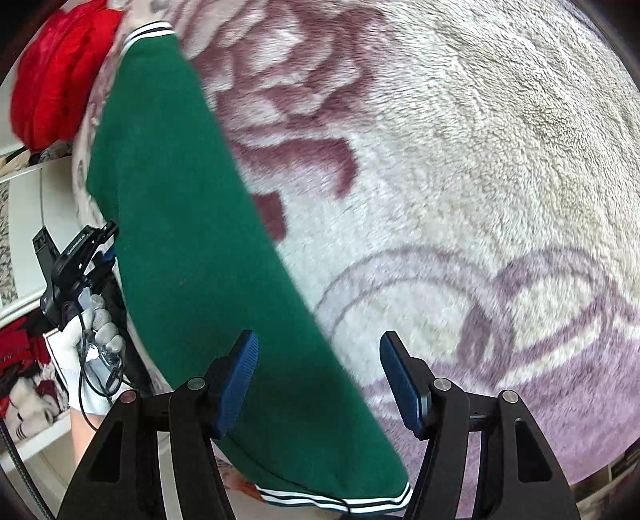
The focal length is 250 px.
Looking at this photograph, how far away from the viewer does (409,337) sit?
8.75 inches

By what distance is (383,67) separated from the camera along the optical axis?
147mm

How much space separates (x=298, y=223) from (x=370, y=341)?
0.449 ft

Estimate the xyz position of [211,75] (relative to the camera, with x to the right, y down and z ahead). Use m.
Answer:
(-0.126, -0.231, 0.198)

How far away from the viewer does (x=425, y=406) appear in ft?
0.219

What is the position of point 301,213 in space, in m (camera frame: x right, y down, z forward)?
(-0.015, -0.053, 0.222)

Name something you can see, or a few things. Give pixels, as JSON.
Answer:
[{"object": "red garment", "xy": [52, 80]}]

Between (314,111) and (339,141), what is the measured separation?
38 mm

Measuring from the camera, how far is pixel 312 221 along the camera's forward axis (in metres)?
0.221

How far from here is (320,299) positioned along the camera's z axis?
24.3 centimetres

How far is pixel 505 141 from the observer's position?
13.0cm

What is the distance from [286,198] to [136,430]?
21.2 cm

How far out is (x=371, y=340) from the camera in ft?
0.778

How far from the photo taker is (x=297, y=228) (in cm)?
22.8
